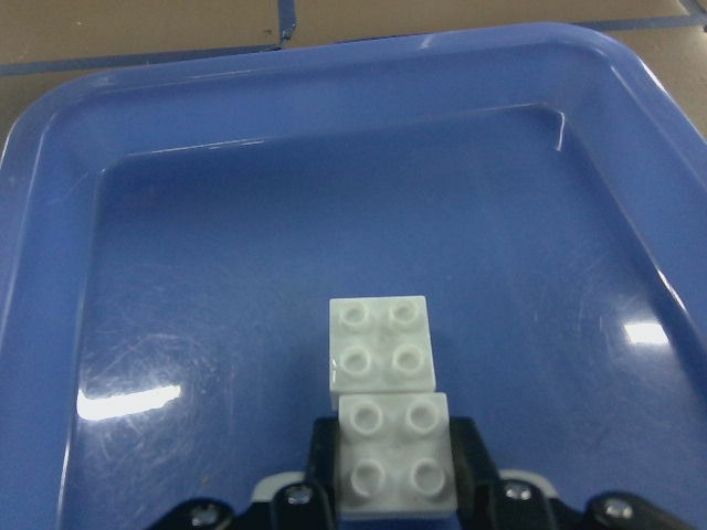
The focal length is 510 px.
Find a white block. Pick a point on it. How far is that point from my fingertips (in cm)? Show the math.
Where the fingertips would meet: pixel (394, 453), depth ≈ 16.0 cm
White block: pixel (396, 468), depth ≈ 13.7 cm
Forward = object depth - fingertip depth = 13.7 - 16.0 = -2.3 cm
Right of the fingertips ≈ -0.1 cm
Down from the fingertips ≈ -0.4 cm
Total distance = √(forward² + right² + down²) = √((-2.3)² + (-0.1)² + (-0.4)²) = 2.3 cm
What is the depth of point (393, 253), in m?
0.202
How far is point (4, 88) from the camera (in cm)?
26.4
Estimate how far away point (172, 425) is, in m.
0.165
